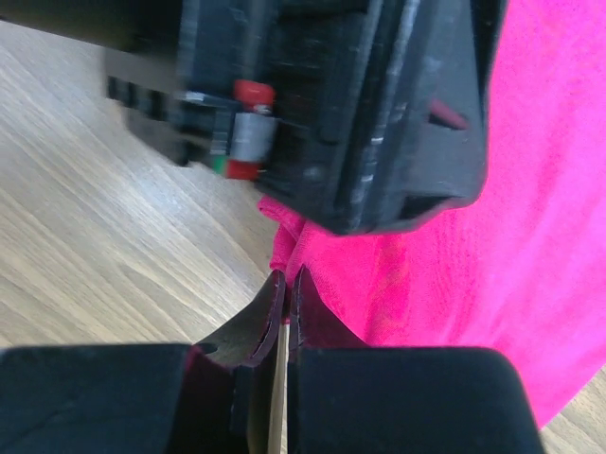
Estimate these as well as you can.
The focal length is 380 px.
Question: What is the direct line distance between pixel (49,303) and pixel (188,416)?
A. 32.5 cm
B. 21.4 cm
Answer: B

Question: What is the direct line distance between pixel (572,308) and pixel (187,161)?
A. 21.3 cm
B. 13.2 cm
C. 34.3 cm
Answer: A

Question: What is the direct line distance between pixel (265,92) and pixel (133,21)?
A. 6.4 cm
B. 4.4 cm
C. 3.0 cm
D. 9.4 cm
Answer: C

